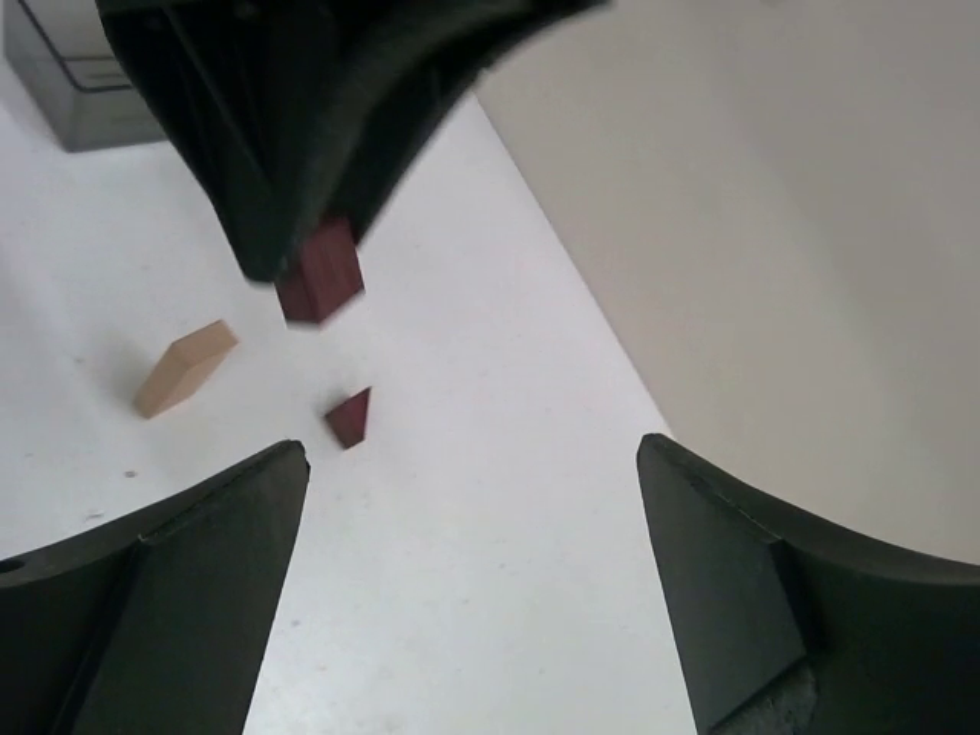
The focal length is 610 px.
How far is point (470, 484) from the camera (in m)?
0.482
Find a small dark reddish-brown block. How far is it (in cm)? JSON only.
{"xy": [322, 282], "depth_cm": 19.3}
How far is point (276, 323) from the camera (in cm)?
42.2
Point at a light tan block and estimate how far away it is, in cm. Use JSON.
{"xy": [195, 356], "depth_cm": 29.1}
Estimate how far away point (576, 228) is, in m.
0.654
